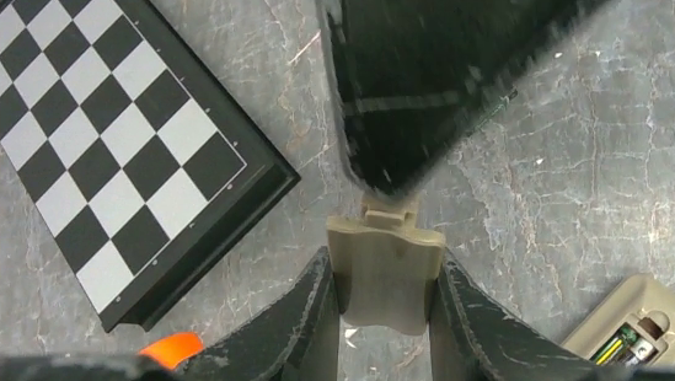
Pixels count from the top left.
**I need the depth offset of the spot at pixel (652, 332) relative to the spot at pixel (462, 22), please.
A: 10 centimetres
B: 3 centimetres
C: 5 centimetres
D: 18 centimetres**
D: 18 centimetres

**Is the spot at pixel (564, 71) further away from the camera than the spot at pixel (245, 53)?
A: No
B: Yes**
A: No

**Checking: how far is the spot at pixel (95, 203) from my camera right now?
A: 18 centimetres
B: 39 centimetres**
B: 39 centimetres

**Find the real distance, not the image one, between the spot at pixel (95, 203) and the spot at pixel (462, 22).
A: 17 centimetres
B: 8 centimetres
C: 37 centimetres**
C: 37 centimetres

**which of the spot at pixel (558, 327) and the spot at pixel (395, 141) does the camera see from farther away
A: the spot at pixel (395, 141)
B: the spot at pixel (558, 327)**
B: the spot at pixel (558, 327)

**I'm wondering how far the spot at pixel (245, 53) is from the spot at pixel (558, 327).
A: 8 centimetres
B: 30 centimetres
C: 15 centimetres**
B: 30 centimetres

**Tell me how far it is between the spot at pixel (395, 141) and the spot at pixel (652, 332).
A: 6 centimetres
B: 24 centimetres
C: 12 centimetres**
B: 24 centimetres

